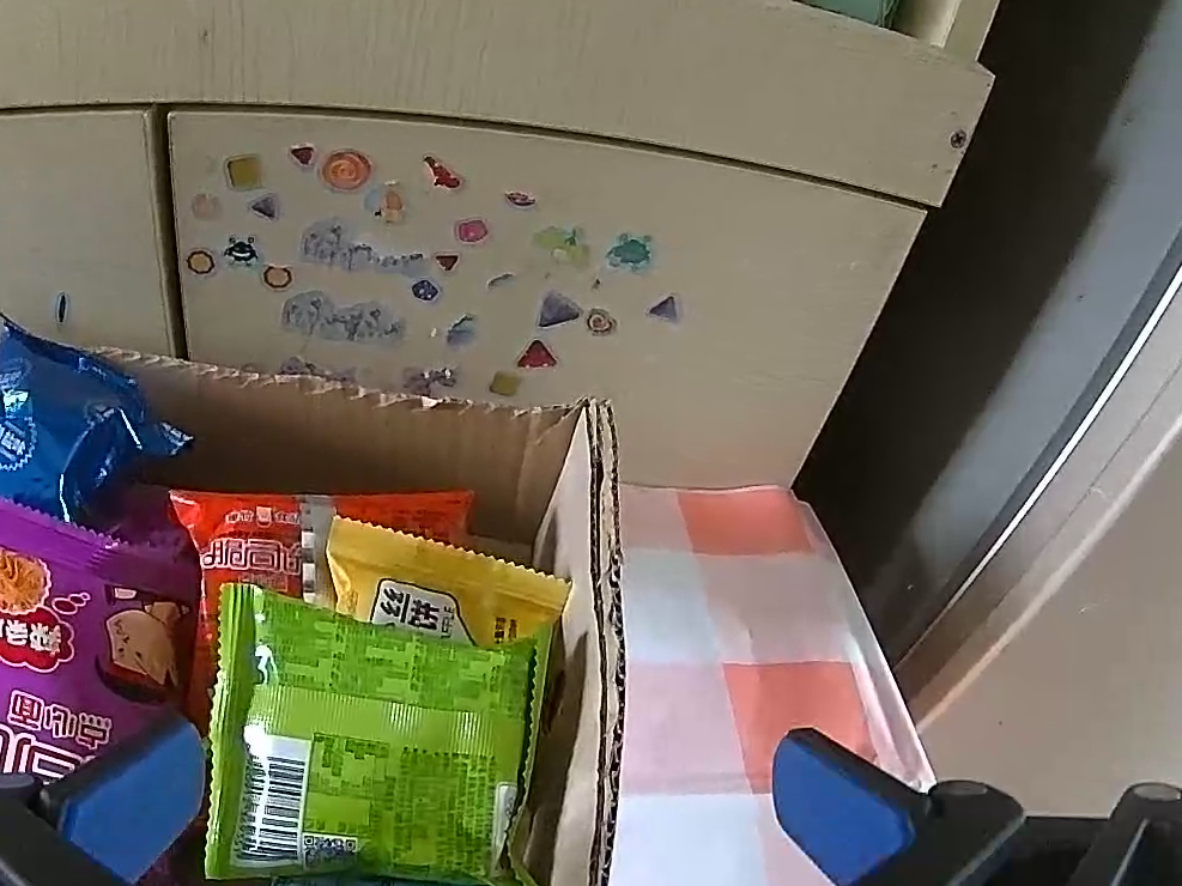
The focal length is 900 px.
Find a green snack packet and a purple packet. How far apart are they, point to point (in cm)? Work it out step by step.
Green snack packet: at (377, 751), depth ≈ 20.1 cm
Purple packet: at (65, 632), depth ≈ 21.7 cm
Offset in the image plane ≈ 9.0 cm
Depth offset = 21.7 - 20.1 = 1.6 cm
Straight-line distance = √(offset in the image plane² + depth offset²) = √(9.0² + 1.6²) = 9.1 cm
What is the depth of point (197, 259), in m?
0.291
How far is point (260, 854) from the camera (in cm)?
18.8
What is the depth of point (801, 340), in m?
0.325
